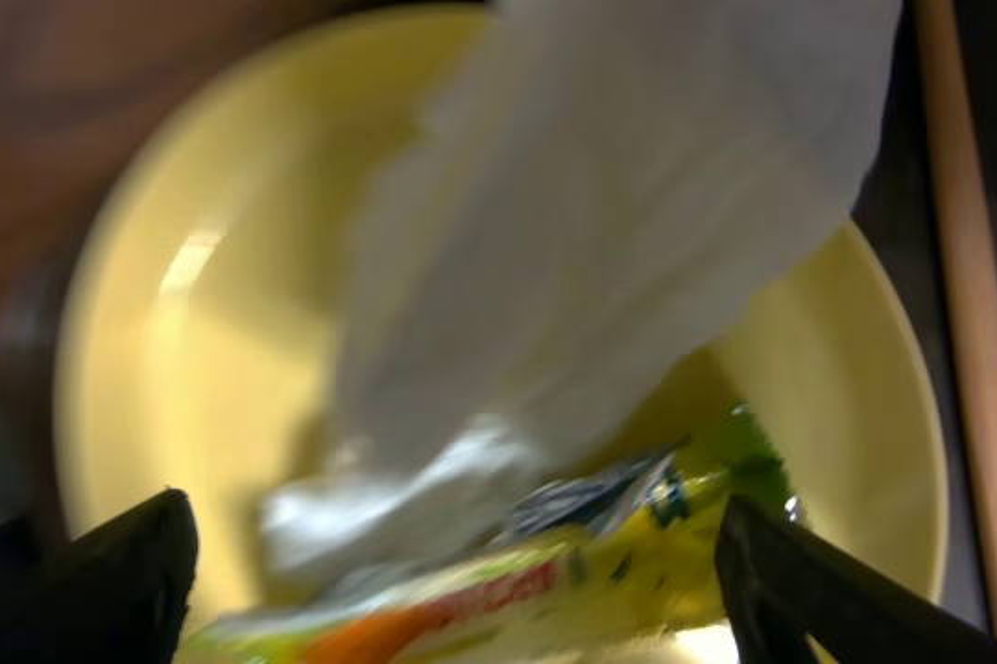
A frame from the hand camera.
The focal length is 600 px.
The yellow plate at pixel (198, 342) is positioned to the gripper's left.
